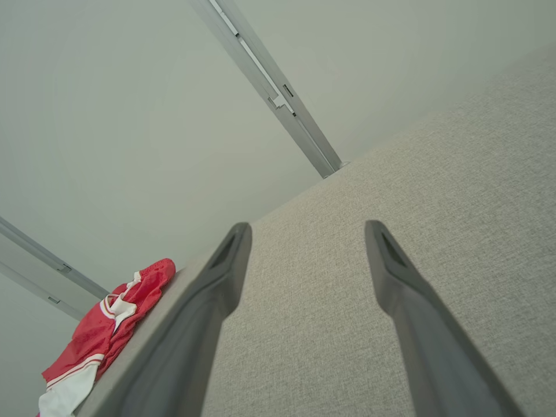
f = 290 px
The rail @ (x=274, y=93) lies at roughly 64 cm from the camera.
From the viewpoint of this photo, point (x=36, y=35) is 59 cm away.
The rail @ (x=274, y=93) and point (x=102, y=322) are 58 cm apart.
